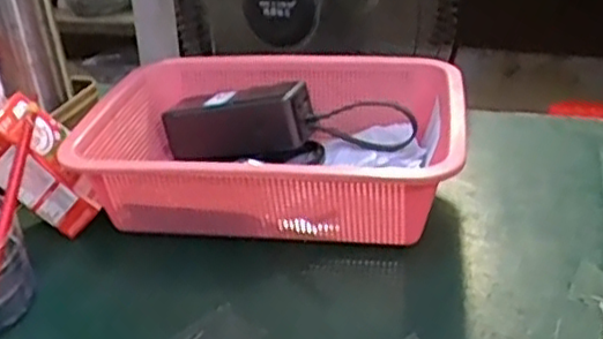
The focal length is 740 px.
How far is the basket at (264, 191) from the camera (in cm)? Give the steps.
Edge pixels: (57, 153), (465, 150)
Physical size: about 34.8 cm
Size in pixels = sqrt((465 - 57)^2 + (153 - 150)^2) = 408 px
Distance = focal length * physical size / size in pixels = 740 * 34.8 / 408 = 63.1 cm
